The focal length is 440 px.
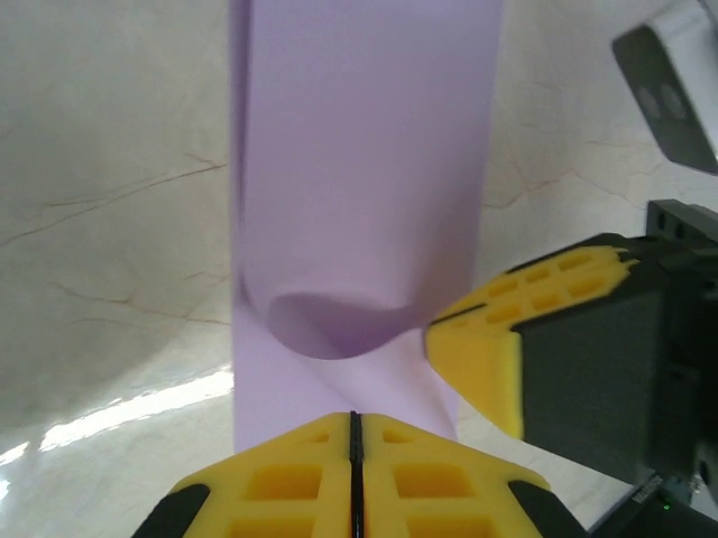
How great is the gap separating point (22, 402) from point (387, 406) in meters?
0.112

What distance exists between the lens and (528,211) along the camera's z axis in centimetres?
19.4

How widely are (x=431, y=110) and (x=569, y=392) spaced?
9.8cm

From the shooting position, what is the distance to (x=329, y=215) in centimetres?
13.4

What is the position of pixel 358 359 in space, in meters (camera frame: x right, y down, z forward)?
(0.002, 0.031, 0.152)

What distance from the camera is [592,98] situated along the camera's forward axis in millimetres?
207

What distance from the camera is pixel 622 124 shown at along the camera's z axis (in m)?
0.228

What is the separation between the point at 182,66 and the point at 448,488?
4.14 inches

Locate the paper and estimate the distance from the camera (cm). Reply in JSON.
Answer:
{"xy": [359, 168], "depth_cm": 13.8}

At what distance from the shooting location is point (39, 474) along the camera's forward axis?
0.101 metres

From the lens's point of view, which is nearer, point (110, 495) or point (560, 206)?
point (110, 495)

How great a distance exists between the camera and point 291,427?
141 millimetres

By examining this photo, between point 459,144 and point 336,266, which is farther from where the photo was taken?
point 459,144

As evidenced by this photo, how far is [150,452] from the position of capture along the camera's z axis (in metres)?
0.116

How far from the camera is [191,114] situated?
106 mm

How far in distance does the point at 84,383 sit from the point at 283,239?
61mm

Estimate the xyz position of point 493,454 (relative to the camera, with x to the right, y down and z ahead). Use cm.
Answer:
(6.9, 9.0, 21.5)

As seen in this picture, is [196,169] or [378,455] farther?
[196,169]
